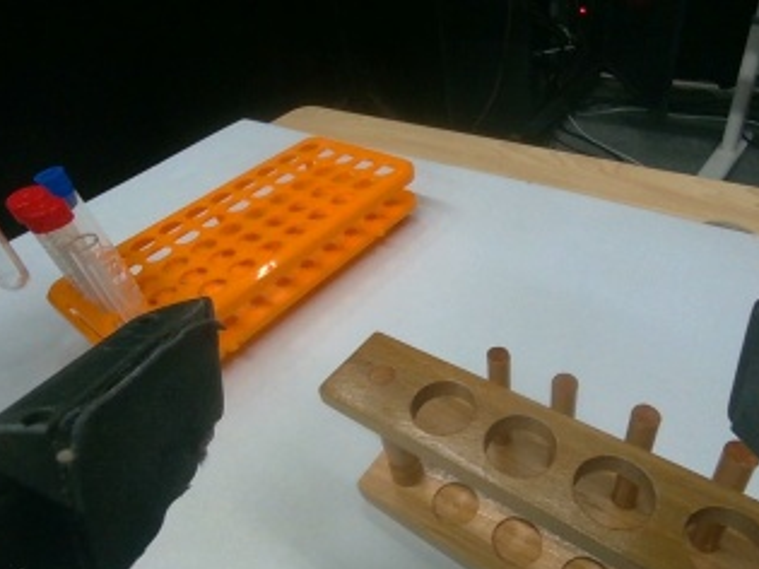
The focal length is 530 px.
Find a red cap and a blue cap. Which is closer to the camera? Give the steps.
Red cap: pixel (37, 208), depth ≈ 26.5 cm
Blue cap: pixel (51, 177), depth ≈ 30.3 cm
Depths: 26.5 < 30.3
Answer: red cap
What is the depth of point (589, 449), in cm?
16.0
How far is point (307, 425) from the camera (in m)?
0.29
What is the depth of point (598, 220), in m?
0.39
